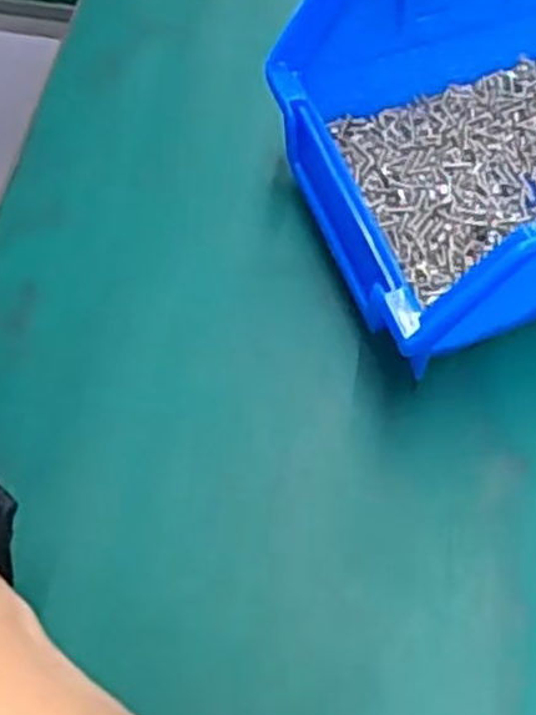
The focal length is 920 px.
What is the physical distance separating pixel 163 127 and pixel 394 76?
0.272 ft

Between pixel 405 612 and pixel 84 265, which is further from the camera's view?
pixel 84 265

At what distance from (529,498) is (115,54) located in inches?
8.30

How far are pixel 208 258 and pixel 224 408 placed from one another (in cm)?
5.2

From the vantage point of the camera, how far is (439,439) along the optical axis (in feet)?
0.862

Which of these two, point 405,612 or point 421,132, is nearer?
point 405,612

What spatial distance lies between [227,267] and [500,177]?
0.306 feet

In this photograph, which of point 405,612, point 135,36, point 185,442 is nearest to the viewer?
point 405,612

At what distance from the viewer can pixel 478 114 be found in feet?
0.978

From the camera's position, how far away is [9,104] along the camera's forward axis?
1.258 metres

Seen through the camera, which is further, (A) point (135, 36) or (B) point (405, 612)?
(A) point (135, 36)

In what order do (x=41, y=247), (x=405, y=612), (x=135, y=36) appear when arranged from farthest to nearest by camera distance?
(x=135, y=36) > (x=41, y=247) > (x=405, y=612)

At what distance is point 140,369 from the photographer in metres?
0.279

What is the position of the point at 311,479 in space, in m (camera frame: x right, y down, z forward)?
(0.012, 0.033, 0.260)

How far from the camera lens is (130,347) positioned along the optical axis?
28.3 cm

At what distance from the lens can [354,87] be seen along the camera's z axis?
29.0 cm

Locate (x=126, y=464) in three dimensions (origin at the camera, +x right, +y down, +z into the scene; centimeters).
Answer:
(-3.9, 2.9, 26.7)

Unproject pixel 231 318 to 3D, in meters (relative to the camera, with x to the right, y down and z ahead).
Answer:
(-0.011, -0.012, 0.286)

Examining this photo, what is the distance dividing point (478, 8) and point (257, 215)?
0.318 feet

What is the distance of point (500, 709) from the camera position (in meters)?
0.230

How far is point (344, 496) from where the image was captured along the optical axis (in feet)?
0.847

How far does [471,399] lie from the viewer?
0.872 ft

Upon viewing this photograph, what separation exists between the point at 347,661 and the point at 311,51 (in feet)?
0.563
